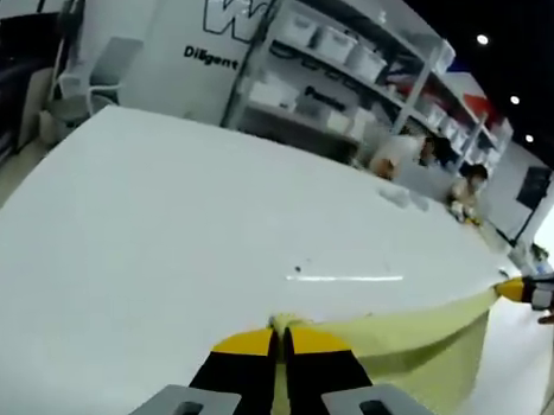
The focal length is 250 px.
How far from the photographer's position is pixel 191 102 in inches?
85.52

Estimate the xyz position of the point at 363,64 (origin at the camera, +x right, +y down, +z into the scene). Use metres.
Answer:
(0.721, -1.206, 1.786)

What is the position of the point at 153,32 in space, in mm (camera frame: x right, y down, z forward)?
(-1101, -1560, 1642)

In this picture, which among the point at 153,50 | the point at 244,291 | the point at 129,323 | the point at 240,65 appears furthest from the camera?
the point at 240,65

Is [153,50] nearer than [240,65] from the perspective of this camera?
Yes

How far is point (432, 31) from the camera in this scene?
7.256 ft

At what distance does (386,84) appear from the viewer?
99.83 inches

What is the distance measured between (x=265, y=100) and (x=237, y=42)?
30.46 inches

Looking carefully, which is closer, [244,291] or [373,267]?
[244,291]

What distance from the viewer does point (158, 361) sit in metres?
0.185

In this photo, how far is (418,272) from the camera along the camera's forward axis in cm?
51.9

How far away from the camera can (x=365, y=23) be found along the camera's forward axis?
1.720 meters

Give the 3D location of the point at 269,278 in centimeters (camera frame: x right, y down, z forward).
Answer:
(-1.0, 9.8, 34.0)

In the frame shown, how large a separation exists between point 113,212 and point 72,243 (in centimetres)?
8.6

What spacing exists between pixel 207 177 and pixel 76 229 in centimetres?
29.2

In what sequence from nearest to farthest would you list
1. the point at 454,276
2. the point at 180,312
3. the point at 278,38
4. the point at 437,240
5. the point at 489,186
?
the point at 180,312 < the point at 454,276 < the point at 437,240 < the point at 278,38 < the point at 489,186

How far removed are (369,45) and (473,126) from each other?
6.444ft

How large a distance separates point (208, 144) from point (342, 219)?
404mm

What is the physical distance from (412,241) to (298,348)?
2.277ft

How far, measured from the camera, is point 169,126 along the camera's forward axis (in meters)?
0.666

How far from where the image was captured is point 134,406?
137mm

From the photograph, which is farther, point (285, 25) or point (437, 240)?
point (285, 25)

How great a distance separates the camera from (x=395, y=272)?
478 millimetres
